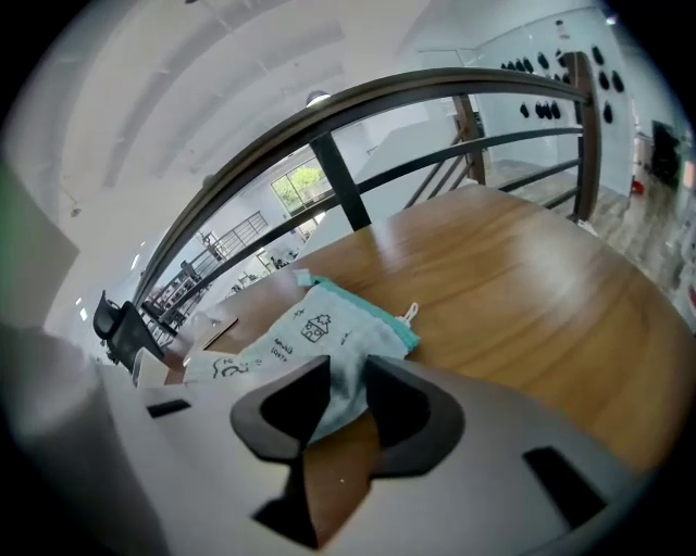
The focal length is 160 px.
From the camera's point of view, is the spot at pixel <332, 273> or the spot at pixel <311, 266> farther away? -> the spot at pixel <311, 266>
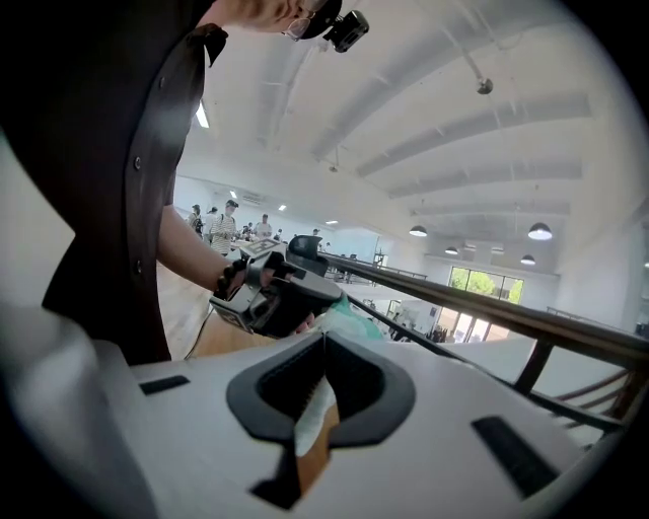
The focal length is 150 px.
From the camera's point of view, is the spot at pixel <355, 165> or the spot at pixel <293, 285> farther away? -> the spot at pixel <355, 165>
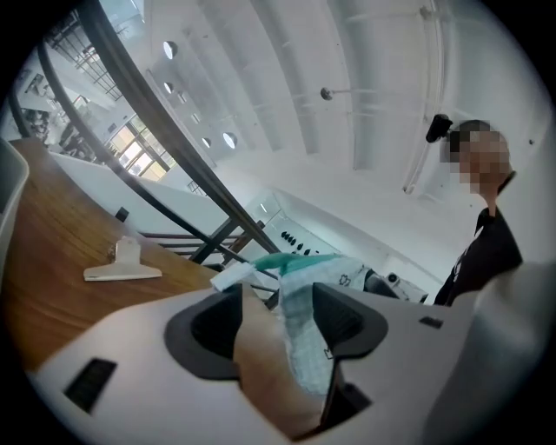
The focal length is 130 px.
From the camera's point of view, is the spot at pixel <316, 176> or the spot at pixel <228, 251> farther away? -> the spot at pixel <316, 176>
